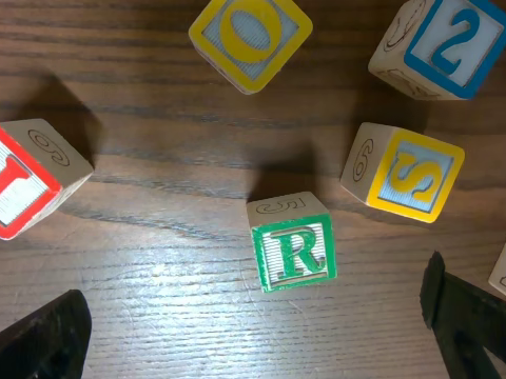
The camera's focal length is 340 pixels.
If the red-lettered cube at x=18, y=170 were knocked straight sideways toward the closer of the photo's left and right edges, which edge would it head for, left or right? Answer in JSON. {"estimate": "left"}
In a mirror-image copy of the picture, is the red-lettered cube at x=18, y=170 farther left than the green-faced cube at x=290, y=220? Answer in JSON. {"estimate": "no"}
